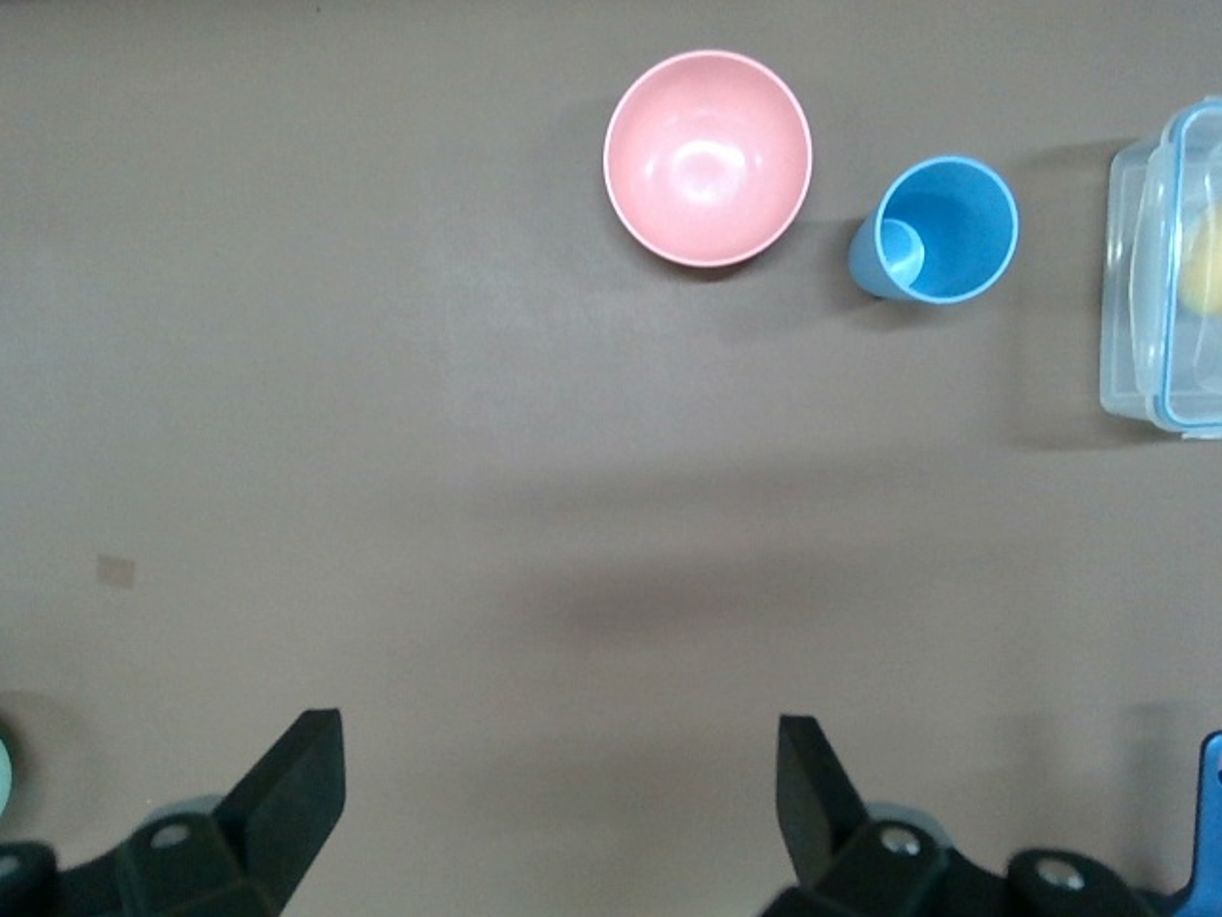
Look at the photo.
the pink bowl seen at 707,153 - width (meters): 0.135
